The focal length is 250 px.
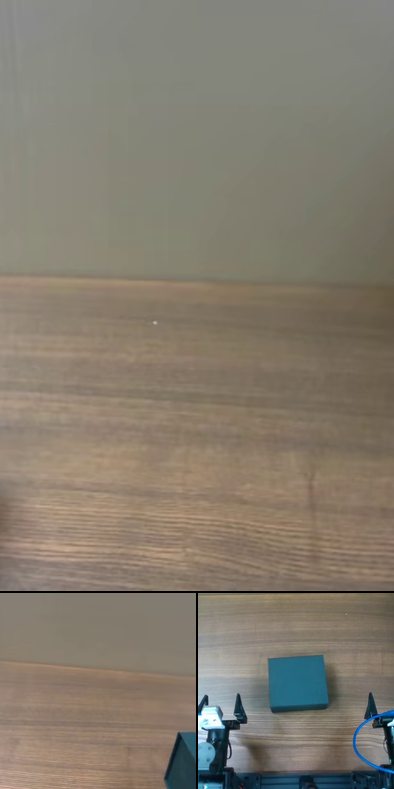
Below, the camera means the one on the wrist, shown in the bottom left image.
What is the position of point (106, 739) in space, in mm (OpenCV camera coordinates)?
(13, 75, 403)

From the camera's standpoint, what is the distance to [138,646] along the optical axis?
2.010 ft

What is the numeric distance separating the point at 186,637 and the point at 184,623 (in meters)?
0.034

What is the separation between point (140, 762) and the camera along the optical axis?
36.8cm

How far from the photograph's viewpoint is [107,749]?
0.383 metres

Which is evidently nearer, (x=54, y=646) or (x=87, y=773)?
(x=87, y=773)

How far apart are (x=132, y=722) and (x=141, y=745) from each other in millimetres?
61

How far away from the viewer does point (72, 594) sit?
543 millimetres

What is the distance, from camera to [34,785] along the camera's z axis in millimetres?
311

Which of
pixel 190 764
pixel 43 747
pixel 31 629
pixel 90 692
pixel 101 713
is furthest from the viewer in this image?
pixel 31 629

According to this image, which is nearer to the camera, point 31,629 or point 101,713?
point 101,713

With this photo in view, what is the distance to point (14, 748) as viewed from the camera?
0.362 meters

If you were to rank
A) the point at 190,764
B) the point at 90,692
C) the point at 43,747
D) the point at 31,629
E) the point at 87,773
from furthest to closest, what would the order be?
the point at 31,629
the point at 90,692
the point at 43,747
the point at 87,773
the point at 190,764

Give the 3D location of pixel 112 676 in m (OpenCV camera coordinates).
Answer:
(0.035, -0.034, 0.604)

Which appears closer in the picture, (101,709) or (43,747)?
(43,747)

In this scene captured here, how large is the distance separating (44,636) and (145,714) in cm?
29.8

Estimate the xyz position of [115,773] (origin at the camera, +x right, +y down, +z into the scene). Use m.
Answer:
(0.022, 0.110, 0.343)

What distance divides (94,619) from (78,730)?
0.917ft

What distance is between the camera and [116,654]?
0.620 metres

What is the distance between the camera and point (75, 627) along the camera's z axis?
58.2 cm

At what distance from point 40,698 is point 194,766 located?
0.307 metres

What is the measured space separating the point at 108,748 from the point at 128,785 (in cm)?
7.1

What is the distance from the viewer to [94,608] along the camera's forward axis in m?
0.561
